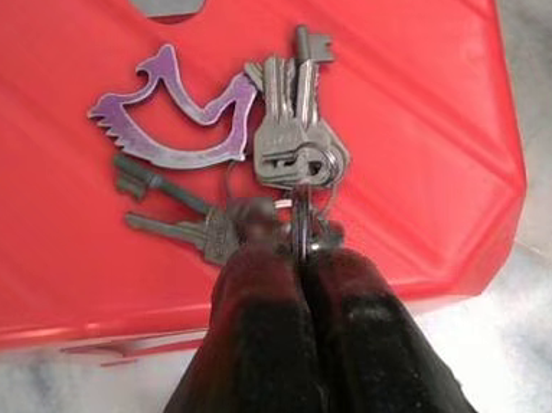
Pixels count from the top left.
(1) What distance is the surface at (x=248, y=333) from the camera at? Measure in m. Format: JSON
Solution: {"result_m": 0.063}
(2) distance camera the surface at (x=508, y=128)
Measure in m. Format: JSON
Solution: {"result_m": 0.238}
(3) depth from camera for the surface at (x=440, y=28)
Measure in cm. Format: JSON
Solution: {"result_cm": 24.3}
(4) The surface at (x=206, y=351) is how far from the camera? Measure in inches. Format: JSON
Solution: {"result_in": 2.5}
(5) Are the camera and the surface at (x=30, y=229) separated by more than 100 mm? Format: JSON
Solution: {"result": true}
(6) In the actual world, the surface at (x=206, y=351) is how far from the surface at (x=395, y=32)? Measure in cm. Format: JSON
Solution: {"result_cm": 20.6}
